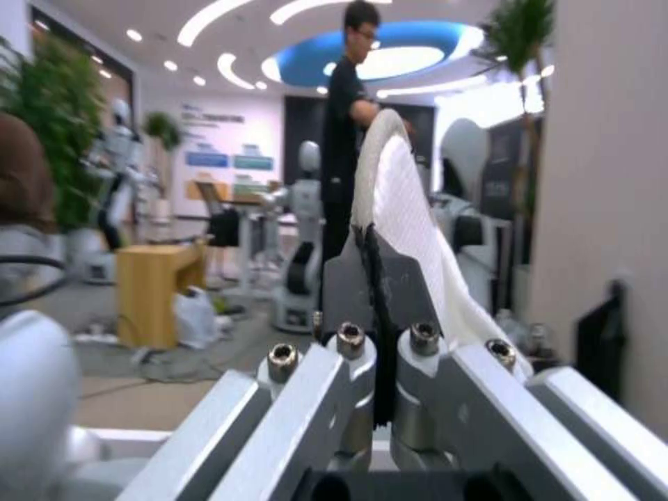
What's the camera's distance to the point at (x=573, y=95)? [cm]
~170.5cm
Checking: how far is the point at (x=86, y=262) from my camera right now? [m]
~3.006m
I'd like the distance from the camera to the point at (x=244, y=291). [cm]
~292.1cm
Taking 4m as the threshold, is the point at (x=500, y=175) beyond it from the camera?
no
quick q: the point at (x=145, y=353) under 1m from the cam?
no
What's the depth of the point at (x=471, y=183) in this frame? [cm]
~116.2cm
